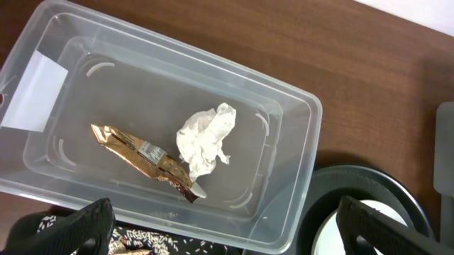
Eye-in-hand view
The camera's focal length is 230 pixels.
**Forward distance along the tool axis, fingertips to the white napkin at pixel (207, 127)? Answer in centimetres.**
20.0 cm.

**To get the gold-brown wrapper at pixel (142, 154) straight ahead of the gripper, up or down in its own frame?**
Down.

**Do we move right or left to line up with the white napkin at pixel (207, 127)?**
Left.

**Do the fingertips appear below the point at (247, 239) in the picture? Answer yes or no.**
No.

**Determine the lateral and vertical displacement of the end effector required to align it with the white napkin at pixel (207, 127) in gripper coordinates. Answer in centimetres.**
Left: 2.6 cm, down: 6.0 cm.

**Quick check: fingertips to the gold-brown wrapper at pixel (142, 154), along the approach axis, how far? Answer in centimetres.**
18.1 cm.

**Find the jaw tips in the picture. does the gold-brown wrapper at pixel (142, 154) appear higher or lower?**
Higher.

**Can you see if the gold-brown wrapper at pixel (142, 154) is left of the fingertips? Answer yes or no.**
Yes.

